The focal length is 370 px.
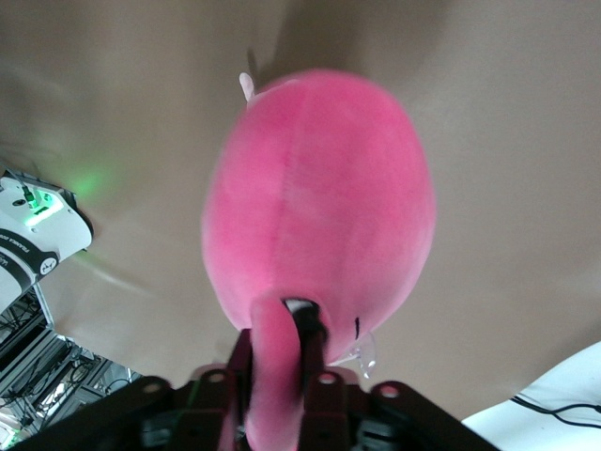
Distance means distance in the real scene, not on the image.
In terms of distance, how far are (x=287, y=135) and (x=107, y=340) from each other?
1280 millimetres

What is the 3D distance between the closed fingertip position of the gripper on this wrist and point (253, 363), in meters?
0.027

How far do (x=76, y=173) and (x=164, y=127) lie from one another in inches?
10.74

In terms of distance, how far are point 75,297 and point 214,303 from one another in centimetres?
52.1

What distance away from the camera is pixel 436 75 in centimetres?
40.1

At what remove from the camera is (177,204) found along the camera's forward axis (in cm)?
67.0

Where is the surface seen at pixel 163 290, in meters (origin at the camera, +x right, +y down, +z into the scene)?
(-0.340, 0.150, 0.886)

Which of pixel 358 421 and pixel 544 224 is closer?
pixel 358 421

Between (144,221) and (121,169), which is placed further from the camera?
(144,221)

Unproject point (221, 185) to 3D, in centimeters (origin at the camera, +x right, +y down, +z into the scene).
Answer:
(-4.5, -2.4, 20.0)

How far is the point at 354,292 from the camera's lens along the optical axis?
6.82 inches

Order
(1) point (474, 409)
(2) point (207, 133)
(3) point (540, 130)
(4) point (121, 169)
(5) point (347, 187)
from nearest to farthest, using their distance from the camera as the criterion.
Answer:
(5) point (347, 187), (3) point (540, 130), (2) point (207, 133), (4) point (121, 169), (1) point (474, 409)

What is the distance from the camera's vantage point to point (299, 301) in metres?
0.160

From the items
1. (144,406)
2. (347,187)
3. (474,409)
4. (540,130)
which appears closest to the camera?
(144,406)

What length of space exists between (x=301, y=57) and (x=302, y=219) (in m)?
0.326

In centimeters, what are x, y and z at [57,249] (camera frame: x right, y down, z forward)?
(-50.7, 4.1, 74.5)

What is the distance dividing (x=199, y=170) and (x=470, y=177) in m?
0.410

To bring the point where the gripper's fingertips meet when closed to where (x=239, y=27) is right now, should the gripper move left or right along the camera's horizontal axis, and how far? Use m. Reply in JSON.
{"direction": "left", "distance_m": 0.066}

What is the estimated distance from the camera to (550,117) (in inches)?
15.43

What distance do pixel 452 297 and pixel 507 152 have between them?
0.883 ft

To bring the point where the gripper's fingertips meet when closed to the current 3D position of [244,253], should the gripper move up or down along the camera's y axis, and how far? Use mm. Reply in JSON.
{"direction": "up", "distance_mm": 51}

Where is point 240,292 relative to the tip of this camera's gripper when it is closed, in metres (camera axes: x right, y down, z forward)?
(-0.020, -0.032, 0.012)

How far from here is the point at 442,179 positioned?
0.478 m

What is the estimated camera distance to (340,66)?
1.398 ft

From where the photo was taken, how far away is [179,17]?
1.470 ft

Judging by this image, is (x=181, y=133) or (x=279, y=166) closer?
(x=279, y=166)

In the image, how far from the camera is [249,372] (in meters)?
0.138
